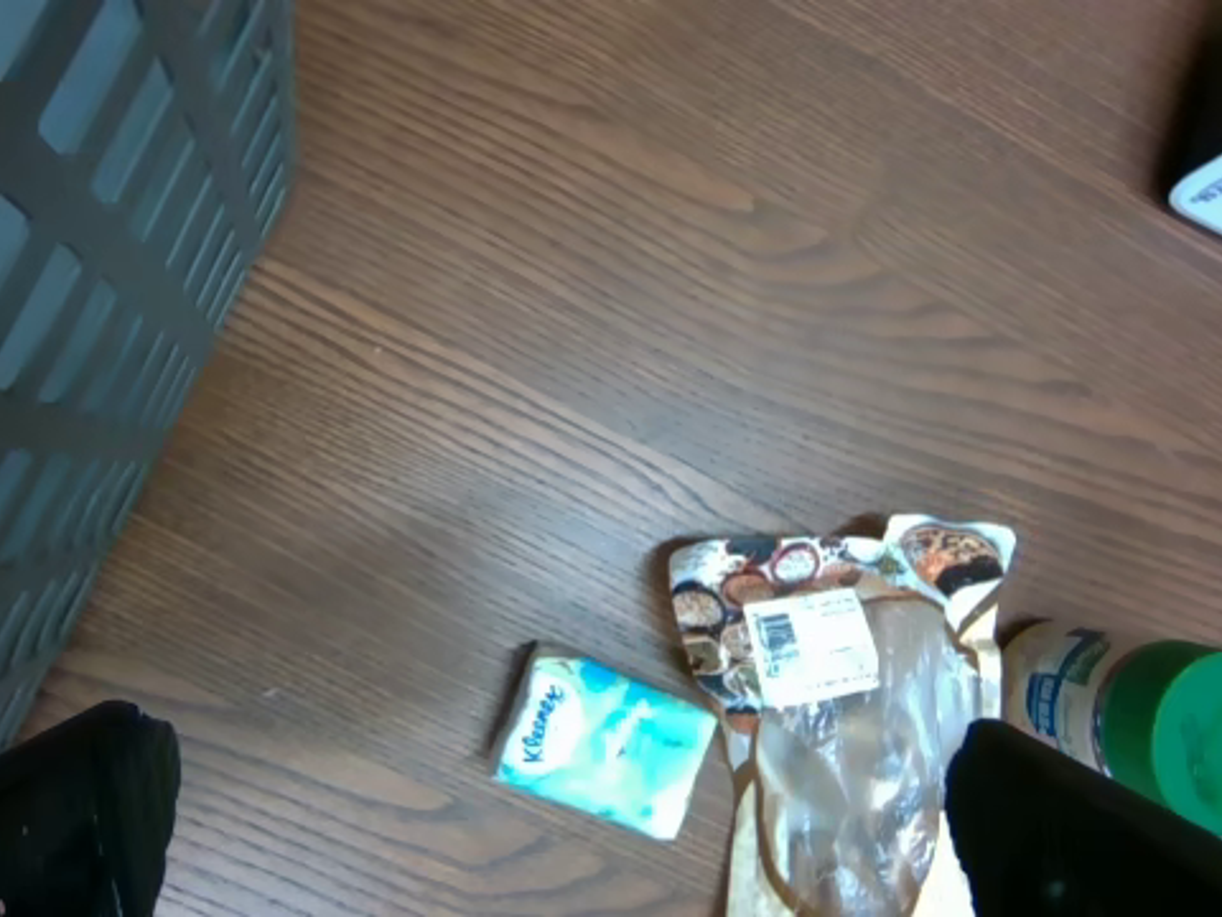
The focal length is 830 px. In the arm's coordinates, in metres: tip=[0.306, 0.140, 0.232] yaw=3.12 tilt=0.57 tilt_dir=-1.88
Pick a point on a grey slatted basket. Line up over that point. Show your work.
Grey slatted basket: pixel (16, 187)
Going straight down, the gripper lands at: (441, 595)
Offset right in the picture ≈ -0.078 m
Offset up in the picture ≈ 0.078 m
Picture right, in the arm's axes = (cos(yaw), sin(yaw)) = (cos(3.12), sin(3.12)) = (-1.000, 0.022)
Picture up, in the arm's axes = (-sin(yaw), cos(yaw)) = (-0.022, -1.000)
Move = offset right × picture right + offset up × picture up = -0.078 × (-1.000, 0.022) + 0.078 × (-0.022, -1.000) = (0.076, -0.080) m
New position = tip + move = (0.306, 0.140) + (0.076, -0.080) = (0.382, 0.060) m
Distance to move = √(0.076² + (-0.080)²) = 0.110 m
Lined up to begin with (within 0.02 m)? 0.110 ≥ 0.02, so no
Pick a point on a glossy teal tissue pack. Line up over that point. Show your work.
Glossy teal tissue pack: pixel (604, 739)
Going straight down, the gripper lands at: (441, 595)
Offset right in the picture ≈ 0.060 m
Offset up in the picture ≈ -0.052 m
Picture right, in the arm's axes = (cos(yaw), sin(yaw)) = (cos(3.12), sin(3.12)) = (-1.000, 0.022)
Picture up, in the arm's axes = (-sin(yaw), cos(yaw)) = (-0.022, -1.000)
Move = offset right × picture right + offset up × picture up = 0.060 × (-1.000, 0.022) + (-0.052) × (-0.022, -1.000) = (-0.059, 0.053) m
New position = tip + move = (0.306, 0.140) + (-0.059, 0.053) = (0.247, 0.193) m
Distance to move = √((-0.059)² + 0.053²) = 0.079 m
Lined up to begin with (within 0.02 m)? 0.079 ≥ 0.02, so no
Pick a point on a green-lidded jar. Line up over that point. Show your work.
Green-lidded jar: pixel (1174, 714)
Going straight down, the gripper lands at: (441, 595)
Offset right in the picture ≈ 0.253 m
Offset up in the picture ≈ -0.037 m
Picture right, in the arm's axes = (cos(yaw), sin(yaw)) = (cos(3.12), sin(3.12)) = (-1.000, 0.022)
Picture up, in the arm's axes = (-sin(yaw), cos(yaw)) = (-0.022, -1.000)
Move = offset right × picture right + offset up × picture up = 0.253 × (-1.000, 0.022) + (-0.037) × (-0.022, -1.000) = (-0.252, 0.043) m
New position = tip + move = (0.306, 0.140) + (-0.252, 0.043) = (0.054, 0.183) m
Distance to move = √((-0.252)² + 0.043²) = 0.256 m
Lined up to begin with (within 0.02 m)? 0.256 ≥ 0.02, so no
